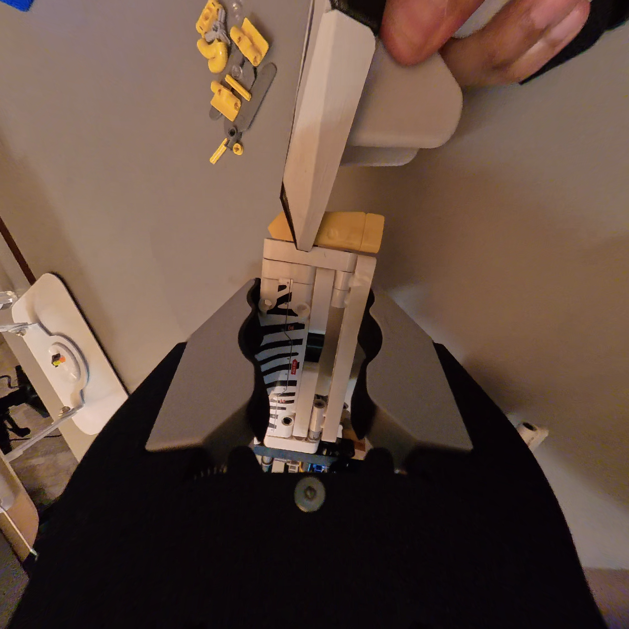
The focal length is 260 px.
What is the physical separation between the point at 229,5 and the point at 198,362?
0.828 ft

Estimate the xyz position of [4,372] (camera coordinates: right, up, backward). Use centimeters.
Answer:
(-227.9, -42.9, -193.7)

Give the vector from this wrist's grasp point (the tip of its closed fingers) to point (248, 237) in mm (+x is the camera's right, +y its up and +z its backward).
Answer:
(-57, 53, -77)

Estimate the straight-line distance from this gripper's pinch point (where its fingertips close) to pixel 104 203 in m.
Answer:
0.27

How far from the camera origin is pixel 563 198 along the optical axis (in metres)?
0.15

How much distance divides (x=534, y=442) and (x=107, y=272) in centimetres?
43.2

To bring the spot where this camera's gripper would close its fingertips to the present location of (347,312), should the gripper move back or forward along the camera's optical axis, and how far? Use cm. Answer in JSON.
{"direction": "back", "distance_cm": 3.5}

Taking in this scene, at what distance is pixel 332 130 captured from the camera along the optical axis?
0.08 m

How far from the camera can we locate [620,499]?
18.3 cm

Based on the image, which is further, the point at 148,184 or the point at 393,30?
the point at 148,184

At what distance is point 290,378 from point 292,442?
38 mm

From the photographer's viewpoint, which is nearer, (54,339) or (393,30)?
(393,30)

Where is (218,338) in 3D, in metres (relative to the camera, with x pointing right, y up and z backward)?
(-0.035, -0.009, -0.095)

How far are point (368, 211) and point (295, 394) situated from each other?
13.7cm

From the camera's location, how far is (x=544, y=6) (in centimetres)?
8.7

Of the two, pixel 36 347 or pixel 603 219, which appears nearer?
pixel 603 219

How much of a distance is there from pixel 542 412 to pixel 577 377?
0.03 m

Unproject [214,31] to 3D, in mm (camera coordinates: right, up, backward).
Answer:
(-70, 200, -186)

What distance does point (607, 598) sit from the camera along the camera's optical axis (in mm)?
205

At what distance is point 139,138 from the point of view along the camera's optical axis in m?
0.24

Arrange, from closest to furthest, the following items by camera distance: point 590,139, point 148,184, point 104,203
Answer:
point 590,139
point 148,184
point 104,203

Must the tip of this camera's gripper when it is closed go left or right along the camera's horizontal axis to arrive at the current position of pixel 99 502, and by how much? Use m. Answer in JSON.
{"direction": "left", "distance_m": 0.043}

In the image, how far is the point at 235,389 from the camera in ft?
0.25

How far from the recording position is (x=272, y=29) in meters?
0.18

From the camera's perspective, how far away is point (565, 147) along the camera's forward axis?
146mm

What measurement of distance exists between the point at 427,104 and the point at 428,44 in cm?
1.5

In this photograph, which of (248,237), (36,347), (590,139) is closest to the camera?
(590,139)
